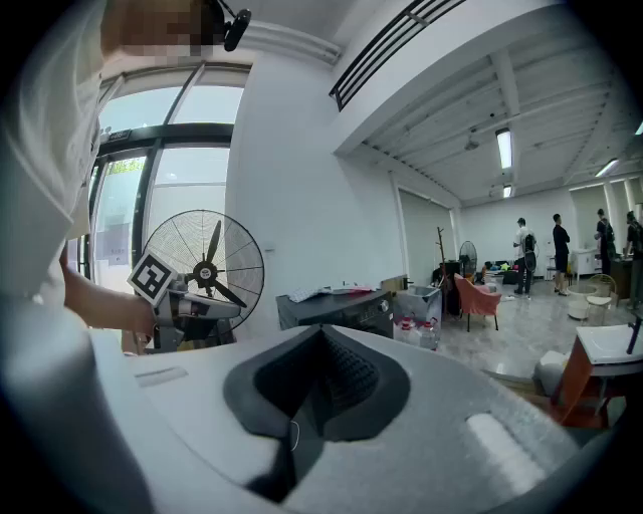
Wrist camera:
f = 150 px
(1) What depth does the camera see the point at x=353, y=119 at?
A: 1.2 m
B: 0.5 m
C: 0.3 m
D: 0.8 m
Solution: A: 1.2 m
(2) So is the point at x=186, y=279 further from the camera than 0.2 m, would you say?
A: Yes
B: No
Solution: A: Yes
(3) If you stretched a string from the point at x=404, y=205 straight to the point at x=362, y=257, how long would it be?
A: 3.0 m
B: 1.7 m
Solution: B: 1.7 m
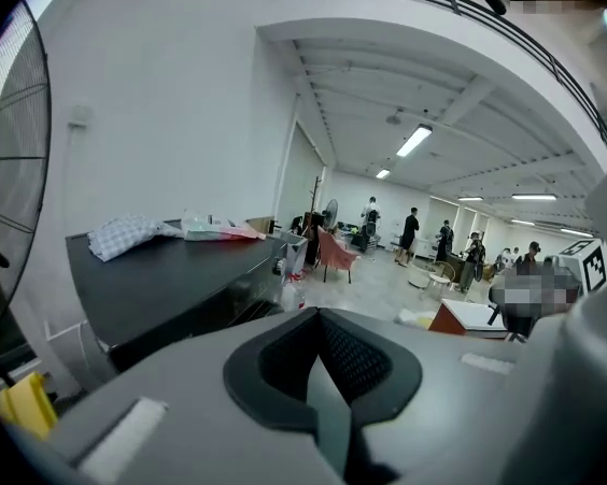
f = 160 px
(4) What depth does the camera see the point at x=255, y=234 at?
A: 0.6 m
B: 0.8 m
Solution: A: 0.6 m
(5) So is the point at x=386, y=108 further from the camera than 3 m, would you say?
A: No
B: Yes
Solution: A: No
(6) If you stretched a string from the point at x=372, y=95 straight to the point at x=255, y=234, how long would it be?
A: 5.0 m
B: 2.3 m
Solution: B: 2.3 m
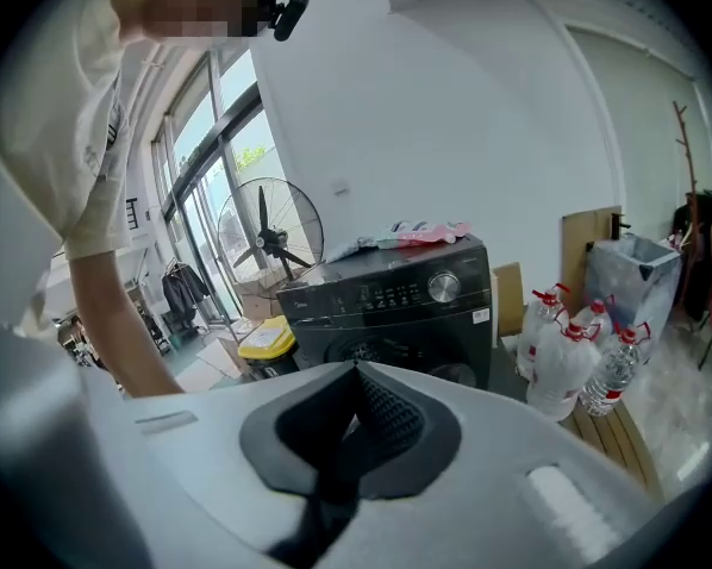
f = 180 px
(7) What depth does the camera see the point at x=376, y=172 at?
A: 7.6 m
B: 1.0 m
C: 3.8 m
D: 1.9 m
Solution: B: 1.0 m
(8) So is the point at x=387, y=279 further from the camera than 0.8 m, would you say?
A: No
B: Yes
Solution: A: No
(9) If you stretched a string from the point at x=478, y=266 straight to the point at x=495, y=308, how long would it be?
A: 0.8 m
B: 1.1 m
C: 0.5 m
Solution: A: 0.8 m
